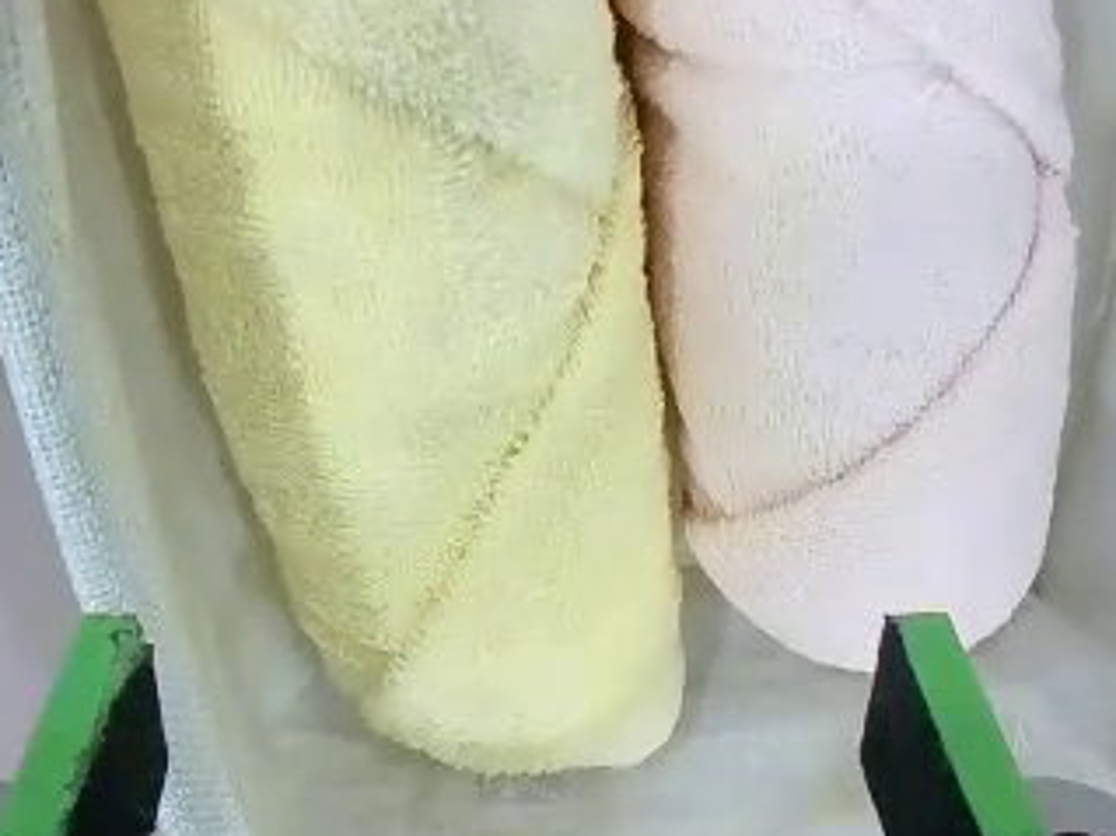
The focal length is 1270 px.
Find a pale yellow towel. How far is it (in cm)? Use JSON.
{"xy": [390, 218], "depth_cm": 17.8}
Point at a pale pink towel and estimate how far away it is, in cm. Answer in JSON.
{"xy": [848, 82], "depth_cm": 17.9}
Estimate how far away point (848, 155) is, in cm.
18.4
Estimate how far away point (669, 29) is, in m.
0.185
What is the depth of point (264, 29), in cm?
15.7
